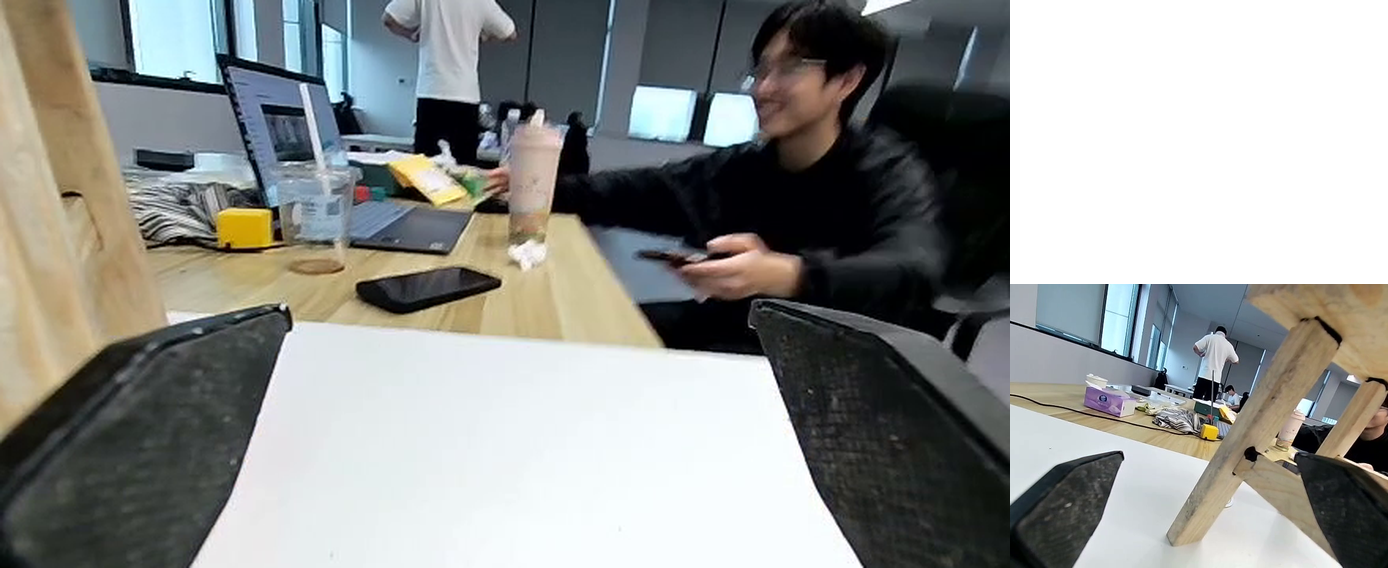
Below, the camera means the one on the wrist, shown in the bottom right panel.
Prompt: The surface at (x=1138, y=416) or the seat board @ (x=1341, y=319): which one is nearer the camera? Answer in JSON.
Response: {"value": "seat board @ (x=1341, y=319)"}

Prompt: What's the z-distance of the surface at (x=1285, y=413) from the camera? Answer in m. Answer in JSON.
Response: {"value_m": 0.146}

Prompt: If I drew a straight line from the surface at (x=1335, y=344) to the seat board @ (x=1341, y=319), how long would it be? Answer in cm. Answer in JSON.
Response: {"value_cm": 2.4}

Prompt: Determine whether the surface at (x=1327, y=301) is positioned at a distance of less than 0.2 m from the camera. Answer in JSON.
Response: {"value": true}

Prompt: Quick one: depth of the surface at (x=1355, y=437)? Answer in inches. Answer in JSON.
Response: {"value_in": 9.2}

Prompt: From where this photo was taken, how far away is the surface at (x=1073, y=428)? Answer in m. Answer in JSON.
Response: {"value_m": 0.382}

